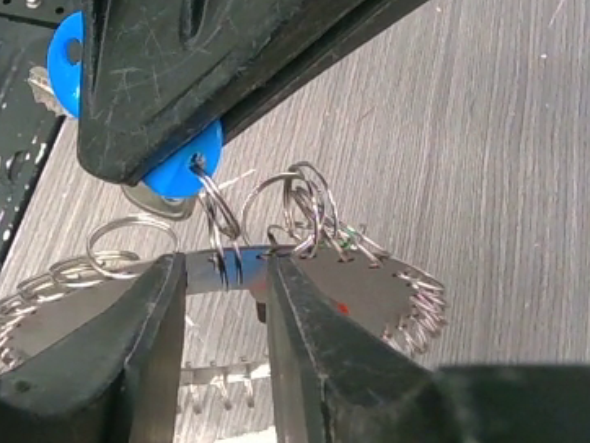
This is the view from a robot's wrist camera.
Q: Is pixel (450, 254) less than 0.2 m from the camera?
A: no
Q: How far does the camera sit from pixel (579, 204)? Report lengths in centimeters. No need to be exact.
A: 38 cm.
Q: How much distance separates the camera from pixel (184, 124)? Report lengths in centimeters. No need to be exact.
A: 11 cm or so.
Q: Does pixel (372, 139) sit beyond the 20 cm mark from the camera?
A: yes
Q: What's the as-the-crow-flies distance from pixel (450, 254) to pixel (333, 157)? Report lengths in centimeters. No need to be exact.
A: Just about 9 cm.
